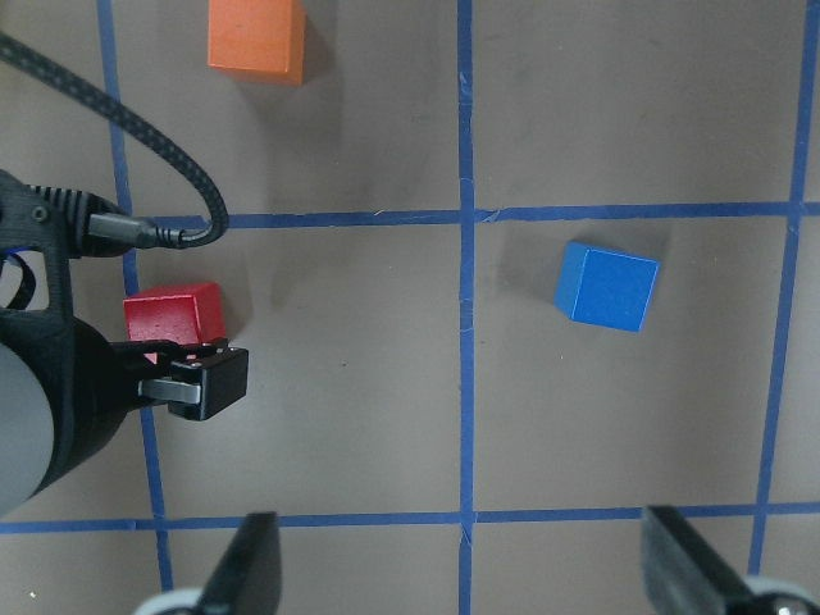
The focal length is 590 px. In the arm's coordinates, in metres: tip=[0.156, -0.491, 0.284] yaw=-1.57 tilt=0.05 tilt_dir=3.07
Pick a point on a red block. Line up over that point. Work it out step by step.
Red block: pixel (183, 314)
Spot straight below the gripper: (431, 330)
Error right in the picture ≈ -0.164 m
Error up in the picture ≈ 0.023 m
Picture right, in the arm's axes = (cos(yaw), sin(yaw)) = (cos(-1.57), sin(-1.57)) = (0.001, -1.000)
Picture up, in the arm's axes = (-sin(yaw), cos(yaw)) = (1.000, 0.001)
Move = error right × picture right + error up × picture up = -0.164 × (0.001, -1.000) + 0.023 × (1.000, 0.001) = (0.023, 0.164) m
Target = tip + move = (0.156, -0.491) + (0.023, 0.164) = (0.179, -0.327) m
Length of the move = √(0.023² + 0.164²) = 0.166 m
Lined up to begin with (within 0.02 m)? 0.166 ≥ 0.02, so no
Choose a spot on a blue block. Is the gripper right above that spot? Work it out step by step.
Blue block: pixel (605, 285)
Spot straight below the gripper: (431, 330)
Error right in the picture ≈ 0.113 m
Error up in the picture ≈ 0.039 m
Picture right, in the arm's axes = (cos(yaw), sin(yaw)) = (cos(-1.57), sin(-1.57)) = (0.001, -1.000)
Picture up, in the arm's axes = (-sin(yaw), cos(yaw)) = (1.000, 0.001)
Move = error right × picture right + error up × picture up = 0.113 × (0.001, -1.000) + 0.039 × (1.000, 0.001) = (0.039, -0.113) m
Target = tip + move = (0.156, -0.491) + (0.039, -0.113) = (0.195, -0.604) m
Length of the move = √(0.039² + (-0.113)²) = 0.120 m
Lined up (within 0.02 m)? 0.120 ≥ 0.02, so no
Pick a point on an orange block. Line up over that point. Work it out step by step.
Orange block: pixel (254, 35)
Spot straight below the gripper: (431, 330)
Error right in the picture ≈ -0.107 m
Error up in the picture ≈ 0.194 m
Picture right, in the arm's axes = (cos(yaw), sin(yaw)) = (cos(-1.57), sin(-1.57)) = (0.001, -1.000)
Picture up, in the arm's axes = (-sin(yaw), cos(yaw)) = (1.000, 0.001)
Move = error right × picture right + error up × picture up = -0.107 × (0.001, -1.000) + 0.194 × (1.000, 0.001) = (0.194, 0.107) m
Target = tip + move = (0.156, -0.491) + (0.194, 0.107) = (0.350, -0.384) m
Length of the move = √(0.194² + 0.107²) = 0.222 m
Lined up to begin with (within 0.02 m)? 0.222 ≥ 0.02, so no
